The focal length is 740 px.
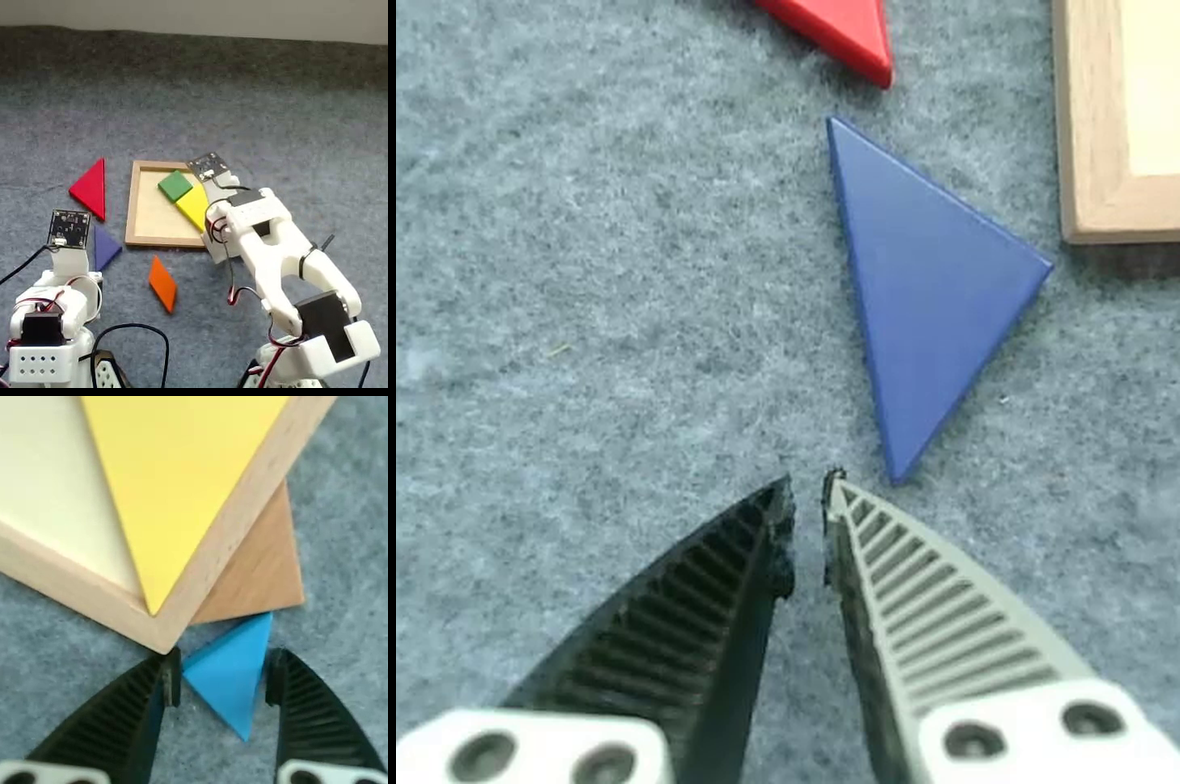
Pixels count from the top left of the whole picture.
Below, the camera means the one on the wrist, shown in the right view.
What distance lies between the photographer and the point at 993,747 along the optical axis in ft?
0.23

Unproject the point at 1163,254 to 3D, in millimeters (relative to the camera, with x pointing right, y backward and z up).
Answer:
(68, -130, 25)

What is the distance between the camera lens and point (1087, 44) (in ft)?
0.41

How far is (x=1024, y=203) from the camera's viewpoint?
0.13m

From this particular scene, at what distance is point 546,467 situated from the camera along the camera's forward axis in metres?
0.14

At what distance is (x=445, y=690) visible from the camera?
0.452ft

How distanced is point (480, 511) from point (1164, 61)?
14.8cm

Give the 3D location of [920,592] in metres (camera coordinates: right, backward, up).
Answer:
(0.017, -0.096, -0.026)

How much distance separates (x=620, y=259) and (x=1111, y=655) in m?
0.11

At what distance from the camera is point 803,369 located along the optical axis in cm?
13.5

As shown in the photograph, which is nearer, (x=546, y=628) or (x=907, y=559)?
(x=907, y=559)

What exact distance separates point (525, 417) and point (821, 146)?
74 mm

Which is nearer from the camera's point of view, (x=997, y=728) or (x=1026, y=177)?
(x=997, y=728)

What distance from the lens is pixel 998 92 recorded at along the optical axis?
0.13 metres

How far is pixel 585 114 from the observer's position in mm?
142

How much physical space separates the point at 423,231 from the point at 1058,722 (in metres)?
0.14

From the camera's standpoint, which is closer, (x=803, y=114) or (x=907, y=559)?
(x=907, y=559)
